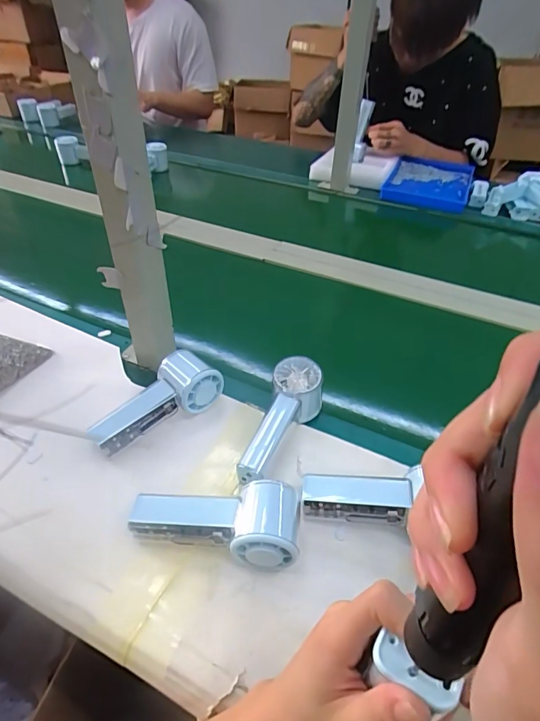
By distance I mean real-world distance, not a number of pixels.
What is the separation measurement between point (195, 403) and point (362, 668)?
1.022 ft

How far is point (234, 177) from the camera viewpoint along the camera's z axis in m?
1.109

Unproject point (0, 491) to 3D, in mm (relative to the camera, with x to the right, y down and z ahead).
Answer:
(-261, 127, 415)

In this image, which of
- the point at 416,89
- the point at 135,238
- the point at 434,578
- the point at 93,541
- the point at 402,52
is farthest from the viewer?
the point at 416,89

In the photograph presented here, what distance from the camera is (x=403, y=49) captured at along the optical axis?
0.970 meters

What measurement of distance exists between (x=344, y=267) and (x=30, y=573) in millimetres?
635

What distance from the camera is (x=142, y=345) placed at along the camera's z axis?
0.550m

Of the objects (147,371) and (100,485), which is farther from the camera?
(147,371)

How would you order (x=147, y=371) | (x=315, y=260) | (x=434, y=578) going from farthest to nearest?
(x=315, y=260), (x=147, y=371), (x=434, y=578)

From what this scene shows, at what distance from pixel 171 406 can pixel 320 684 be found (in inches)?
12.38

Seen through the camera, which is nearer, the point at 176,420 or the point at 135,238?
the point at 135,238

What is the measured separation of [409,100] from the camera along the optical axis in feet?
3.782

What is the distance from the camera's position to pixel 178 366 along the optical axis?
507mm

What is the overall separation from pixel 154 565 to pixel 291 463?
16.5 cm

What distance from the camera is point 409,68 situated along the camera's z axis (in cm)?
103.4

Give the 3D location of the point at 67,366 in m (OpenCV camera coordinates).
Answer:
(-0.264, 0.008, 0.560)

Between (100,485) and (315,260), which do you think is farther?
(315,260)

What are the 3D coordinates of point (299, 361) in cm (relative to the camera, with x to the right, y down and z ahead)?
(3.3, 0.1, 48.5)

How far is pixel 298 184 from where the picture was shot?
1.074 meters

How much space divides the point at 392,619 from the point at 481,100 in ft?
4.250

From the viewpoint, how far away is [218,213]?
1.235 m

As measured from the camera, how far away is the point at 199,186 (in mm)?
1172

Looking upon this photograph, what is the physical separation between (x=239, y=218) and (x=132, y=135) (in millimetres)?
933
